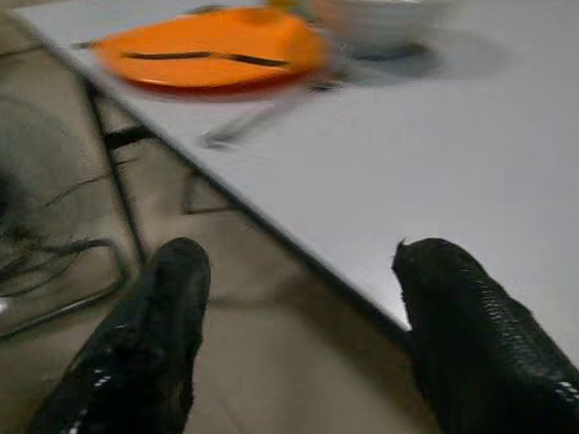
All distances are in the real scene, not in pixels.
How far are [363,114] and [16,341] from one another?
0.997 metres

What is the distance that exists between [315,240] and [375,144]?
0.112 m

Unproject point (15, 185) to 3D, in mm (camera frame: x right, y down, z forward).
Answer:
(-576, -66, 855)

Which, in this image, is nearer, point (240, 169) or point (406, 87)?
point (240, 169)

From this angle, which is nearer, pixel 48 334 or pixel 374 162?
pixel 374 162

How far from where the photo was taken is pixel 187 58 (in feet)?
1.375

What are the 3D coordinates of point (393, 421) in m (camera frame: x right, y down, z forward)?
(0.202, 0.400, 0.829)

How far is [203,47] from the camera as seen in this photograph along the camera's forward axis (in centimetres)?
44.0

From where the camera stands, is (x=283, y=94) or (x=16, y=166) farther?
(x=16, y=166)

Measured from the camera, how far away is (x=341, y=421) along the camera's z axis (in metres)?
0.829

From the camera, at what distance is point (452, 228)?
24.2cm

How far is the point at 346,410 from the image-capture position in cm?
84.1

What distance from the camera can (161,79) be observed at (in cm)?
37.2

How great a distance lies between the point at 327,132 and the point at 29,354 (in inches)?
37.18

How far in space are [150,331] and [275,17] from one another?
1.632 ft

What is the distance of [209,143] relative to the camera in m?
0.306

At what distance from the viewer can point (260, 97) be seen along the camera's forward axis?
0.363 m

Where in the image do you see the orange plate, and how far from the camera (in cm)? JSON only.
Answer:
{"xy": [209, 49], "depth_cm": 43.8}
